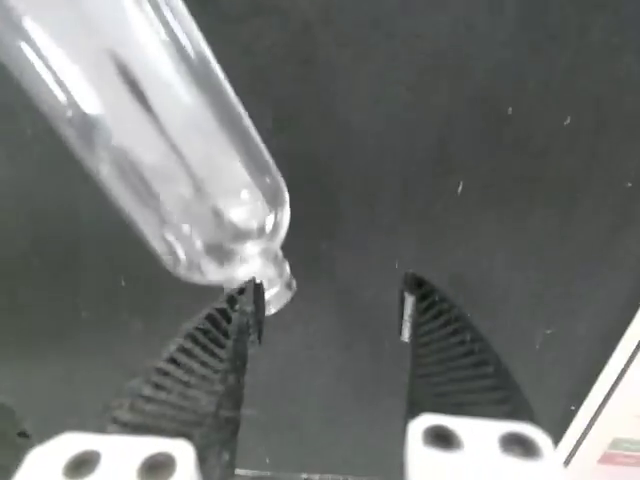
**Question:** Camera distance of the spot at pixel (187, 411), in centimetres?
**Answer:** 8.7 centimetres.

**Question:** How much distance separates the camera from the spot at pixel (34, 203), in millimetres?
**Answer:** 153 millimetres.

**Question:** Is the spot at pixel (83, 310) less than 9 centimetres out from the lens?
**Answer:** No.

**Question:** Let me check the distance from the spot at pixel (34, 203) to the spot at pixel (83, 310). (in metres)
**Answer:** 0.044 metres.

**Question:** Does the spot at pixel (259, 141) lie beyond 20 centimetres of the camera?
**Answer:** No.

